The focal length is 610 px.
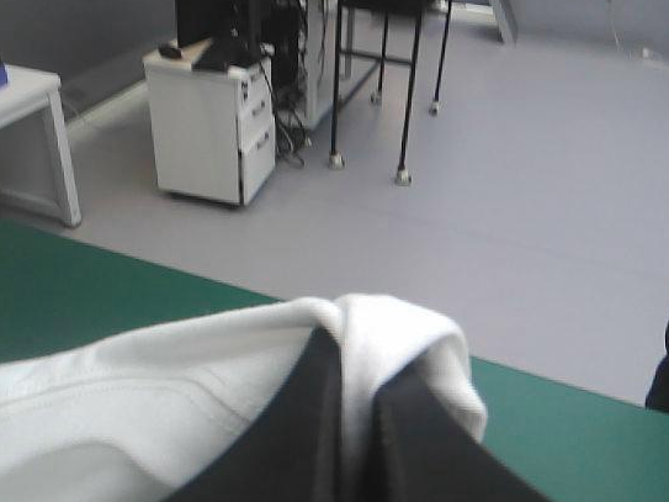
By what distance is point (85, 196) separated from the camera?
98.80 inches

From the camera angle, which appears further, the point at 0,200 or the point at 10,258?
the point at 0,200

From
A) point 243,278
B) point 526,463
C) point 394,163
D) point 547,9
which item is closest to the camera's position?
point 526,463

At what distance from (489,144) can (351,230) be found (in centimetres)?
108.4

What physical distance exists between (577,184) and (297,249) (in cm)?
138.7

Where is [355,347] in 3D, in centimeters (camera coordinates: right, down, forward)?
(0.4, 1.7, 10.8)

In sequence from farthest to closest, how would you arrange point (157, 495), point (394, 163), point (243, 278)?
point (394, 163)
point (243, 278)
point (157, 495)

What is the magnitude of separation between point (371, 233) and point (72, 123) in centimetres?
167.3

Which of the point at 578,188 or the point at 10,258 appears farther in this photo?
the point at 578,188

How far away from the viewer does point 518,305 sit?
6.880 feet

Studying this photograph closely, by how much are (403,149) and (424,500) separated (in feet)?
9.104

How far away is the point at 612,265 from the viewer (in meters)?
2.308

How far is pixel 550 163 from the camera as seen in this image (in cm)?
293.6

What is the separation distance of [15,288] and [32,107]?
132.5 centimetres

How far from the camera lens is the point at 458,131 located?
124.77 inches

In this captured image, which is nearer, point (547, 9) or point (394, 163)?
point (394, 163)

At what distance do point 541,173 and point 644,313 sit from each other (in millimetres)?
952

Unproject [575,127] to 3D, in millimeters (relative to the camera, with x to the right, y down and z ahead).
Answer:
(1325, -677, 3293)

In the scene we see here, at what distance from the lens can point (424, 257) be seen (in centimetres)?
228.5

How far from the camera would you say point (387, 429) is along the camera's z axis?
0.274ft

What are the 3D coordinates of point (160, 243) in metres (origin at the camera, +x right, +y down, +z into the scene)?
(-0.643, -0.029, 2.277)

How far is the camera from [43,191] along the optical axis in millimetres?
2399

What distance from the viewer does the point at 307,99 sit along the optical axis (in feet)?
9.455
